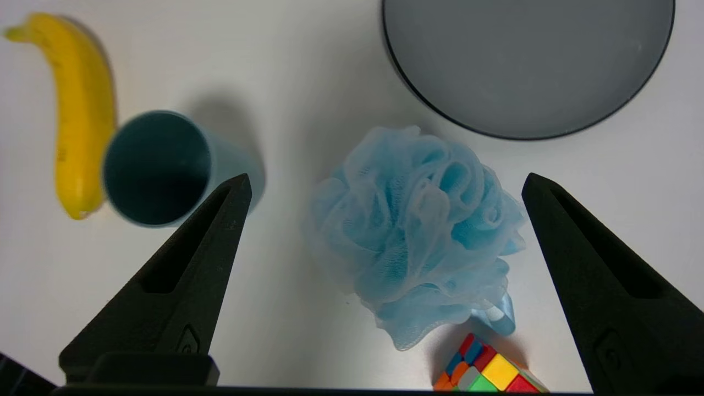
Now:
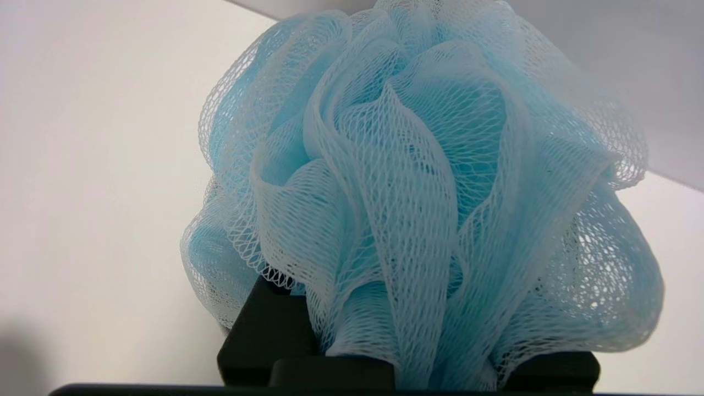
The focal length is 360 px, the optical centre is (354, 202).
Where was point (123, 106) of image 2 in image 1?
out of view
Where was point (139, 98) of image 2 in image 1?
out of view
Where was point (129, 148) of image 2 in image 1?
out of view
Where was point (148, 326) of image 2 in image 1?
[322, 98]
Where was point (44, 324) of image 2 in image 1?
[245, 95]
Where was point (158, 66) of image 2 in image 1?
out of view
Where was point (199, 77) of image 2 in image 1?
out of view
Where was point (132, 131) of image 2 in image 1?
out of view
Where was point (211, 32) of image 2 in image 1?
out of view
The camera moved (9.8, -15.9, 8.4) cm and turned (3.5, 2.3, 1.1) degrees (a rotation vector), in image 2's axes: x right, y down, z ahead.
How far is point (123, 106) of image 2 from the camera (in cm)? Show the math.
Same point in image 1: out of view, so can't triangulate
Depth ≈ 27.5 cm
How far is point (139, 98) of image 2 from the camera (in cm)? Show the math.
Same point in image 1: out of view, so can't triangulate
Depth ≈ 27.6 cm
